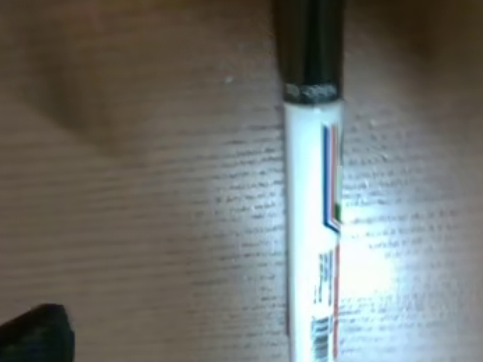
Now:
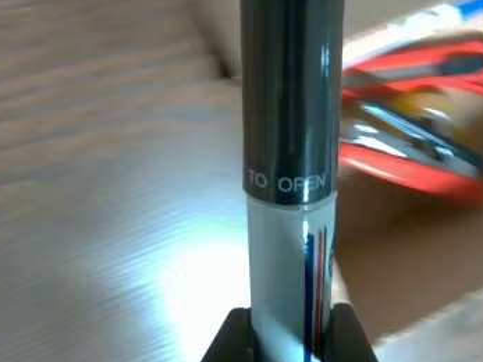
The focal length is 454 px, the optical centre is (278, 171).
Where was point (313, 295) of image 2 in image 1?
on the gripper
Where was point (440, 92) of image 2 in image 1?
out of view
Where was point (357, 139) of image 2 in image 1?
out of view
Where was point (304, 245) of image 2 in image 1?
moved
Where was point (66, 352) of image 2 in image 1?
[196, 291]
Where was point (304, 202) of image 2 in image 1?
moved
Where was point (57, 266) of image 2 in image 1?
[229, 133]
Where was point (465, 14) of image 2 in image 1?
out of view
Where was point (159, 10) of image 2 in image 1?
out of view
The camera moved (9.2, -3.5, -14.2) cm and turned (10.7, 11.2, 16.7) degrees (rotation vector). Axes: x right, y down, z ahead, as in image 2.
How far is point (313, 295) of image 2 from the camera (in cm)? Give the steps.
In image 1: it moves with the camera, so can't triangulate
Depth by eye ~ 7.5 cm
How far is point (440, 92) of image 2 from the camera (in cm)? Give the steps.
In image 1: out of view, so can't triangulate
Depth by eye ~ 29.3 cm
